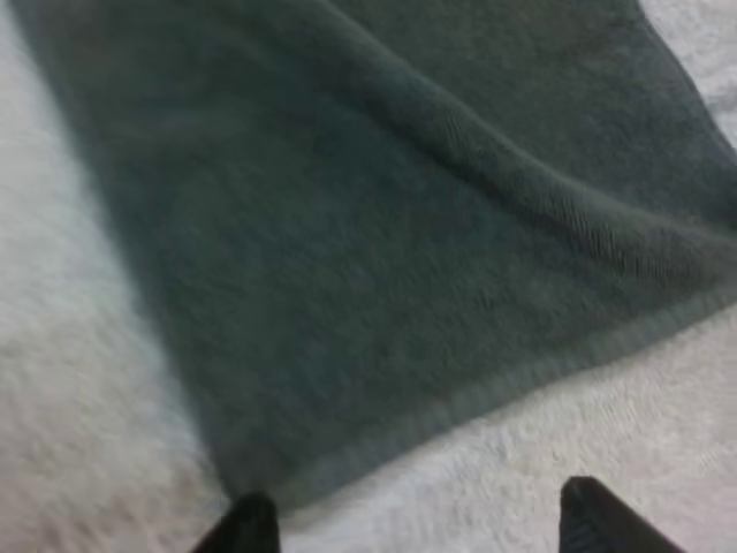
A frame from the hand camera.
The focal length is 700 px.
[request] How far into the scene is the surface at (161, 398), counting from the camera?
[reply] Estimated at 19.5cm.
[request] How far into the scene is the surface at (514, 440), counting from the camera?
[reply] Estimated at 23.1cm.
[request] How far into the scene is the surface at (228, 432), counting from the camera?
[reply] Estimated at 19.9cm.
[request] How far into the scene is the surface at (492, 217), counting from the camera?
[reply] Estimated at 24.7cm.
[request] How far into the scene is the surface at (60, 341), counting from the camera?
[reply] Estimated at 18.9cm.
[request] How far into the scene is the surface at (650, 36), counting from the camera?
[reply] Estimated at 29.7cm.
